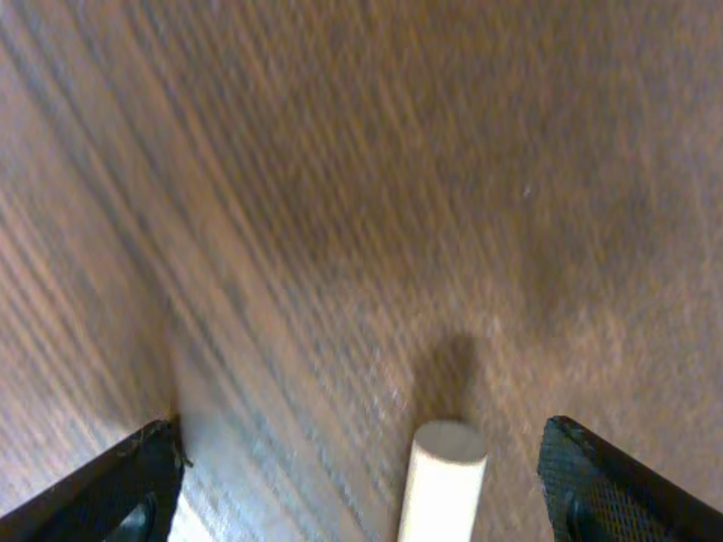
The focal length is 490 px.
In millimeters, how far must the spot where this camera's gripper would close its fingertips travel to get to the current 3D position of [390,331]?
25

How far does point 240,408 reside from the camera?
0.103m

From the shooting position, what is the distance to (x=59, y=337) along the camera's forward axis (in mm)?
92

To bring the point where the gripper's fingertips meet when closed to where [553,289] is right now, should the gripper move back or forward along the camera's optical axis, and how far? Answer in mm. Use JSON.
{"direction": "forward", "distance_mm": 20}

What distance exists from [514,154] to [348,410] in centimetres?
6.7

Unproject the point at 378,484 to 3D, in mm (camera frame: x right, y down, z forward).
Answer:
(4, 50, 114)

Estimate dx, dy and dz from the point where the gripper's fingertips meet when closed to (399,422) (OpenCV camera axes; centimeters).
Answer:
(0.9, 0.1, 1.7)

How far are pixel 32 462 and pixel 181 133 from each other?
7.0 cm

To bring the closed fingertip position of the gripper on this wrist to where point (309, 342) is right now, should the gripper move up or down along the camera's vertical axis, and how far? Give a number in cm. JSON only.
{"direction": "up", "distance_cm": 1.9}

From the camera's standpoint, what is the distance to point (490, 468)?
12.1cm

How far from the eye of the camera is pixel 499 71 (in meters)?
0.103

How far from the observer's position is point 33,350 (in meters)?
0.091

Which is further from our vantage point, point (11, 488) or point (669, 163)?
point (669, 163)

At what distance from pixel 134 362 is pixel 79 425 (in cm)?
1.7

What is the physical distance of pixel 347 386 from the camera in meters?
0.108

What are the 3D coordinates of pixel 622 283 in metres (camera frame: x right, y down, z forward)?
(0.065, 0.003, 0.120)

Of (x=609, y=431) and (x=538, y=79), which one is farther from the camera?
(x=609, y=431)

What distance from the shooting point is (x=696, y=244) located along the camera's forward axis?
0.123m

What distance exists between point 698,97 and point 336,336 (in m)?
0.103

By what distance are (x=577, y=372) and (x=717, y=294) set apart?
0.148 ft

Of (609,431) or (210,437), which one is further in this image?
(609,431)

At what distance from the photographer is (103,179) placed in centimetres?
8.9

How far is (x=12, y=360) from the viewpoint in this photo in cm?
9.1

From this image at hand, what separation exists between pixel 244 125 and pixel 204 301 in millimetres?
35

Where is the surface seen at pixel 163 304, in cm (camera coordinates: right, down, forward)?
(-3.9, 0.7, 9.5)
